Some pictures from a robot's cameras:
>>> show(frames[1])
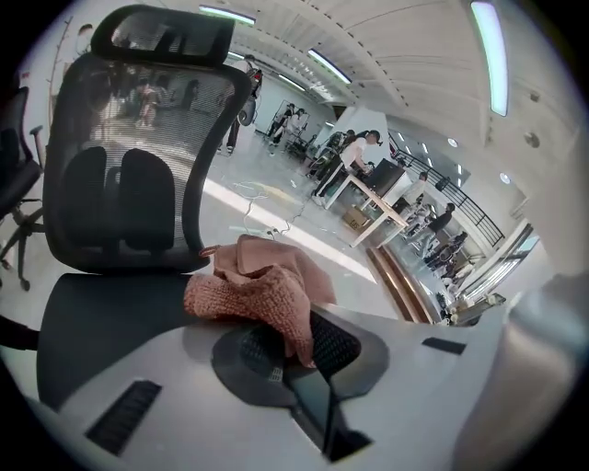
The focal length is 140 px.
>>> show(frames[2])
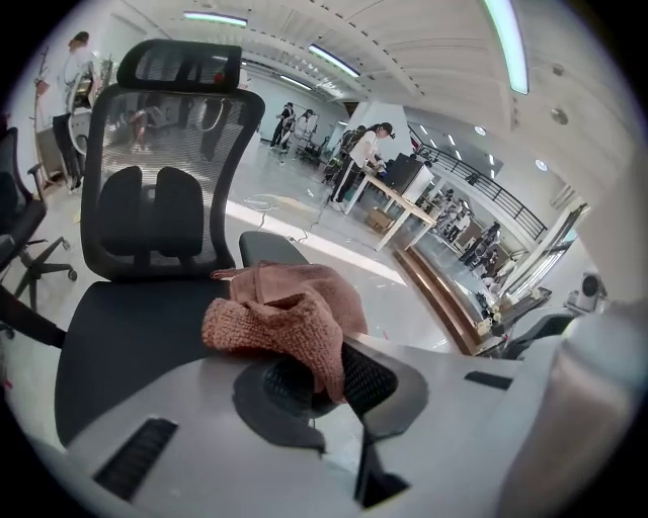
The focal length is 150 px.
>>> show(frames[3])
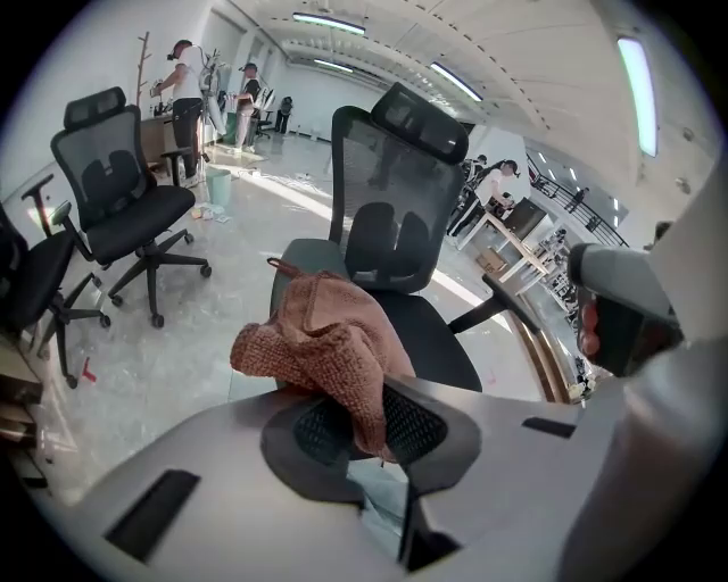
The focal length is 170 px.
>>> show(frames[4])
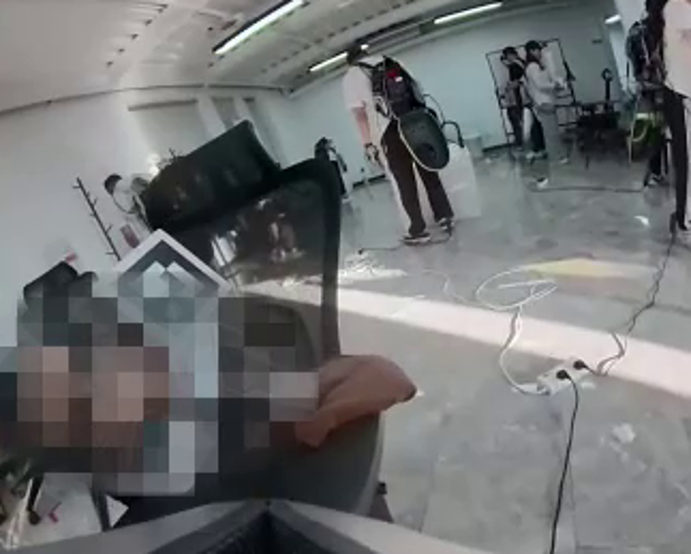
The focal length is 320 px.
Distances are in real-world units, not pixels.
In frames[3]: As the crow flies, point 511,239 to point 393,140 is 2.2 metres.
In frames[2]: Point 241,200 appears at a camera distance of 1.5 metres.
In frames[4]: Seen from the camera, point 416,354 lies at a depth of 1.5 metres.
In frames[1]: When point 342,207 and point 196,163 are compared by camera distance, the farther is point 342,207.
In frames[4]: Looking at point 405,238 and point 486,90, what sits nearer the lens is point 405,238.
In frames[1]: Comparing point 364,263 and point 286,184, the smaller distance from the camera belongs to point 364,263.
